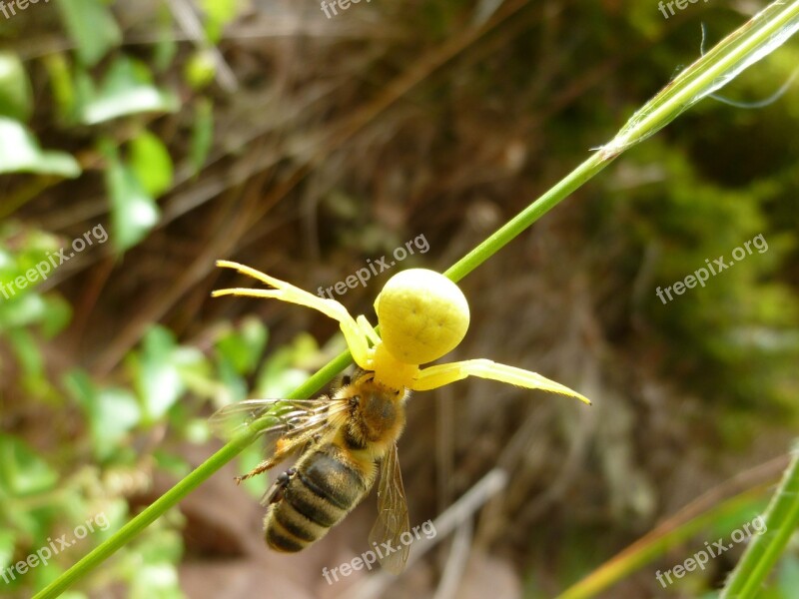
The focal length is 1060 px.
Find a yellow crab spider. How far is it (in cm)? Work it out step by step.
Location: (403, 331)
Edges: (218, 266), (589, 403)
Size in the image = sqrt((589 - 218)**2 + (403 - 266)**2) = 395 px
Actual size ~ 2.7 cm
Depth = focal length * actual size / size in the image = 1060 * 2.7 / 395 = 7.2 cm
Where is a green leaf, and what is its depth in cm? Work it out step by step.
Location: (127, 202)
Edges: (109, 140), (137, 243)
Size in the image = sqrt((137 - 109)**2 + (243 - 140)**2) = 107 px
Actual size ~ 1.2 cm
Depth = focal length * actual size / size in the image = 1060 * 1.2 / 107 = 11.9 cm
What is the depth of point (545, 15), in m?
0.163
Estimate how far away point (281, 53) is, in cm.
15.9
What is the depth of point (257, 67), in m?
0.160
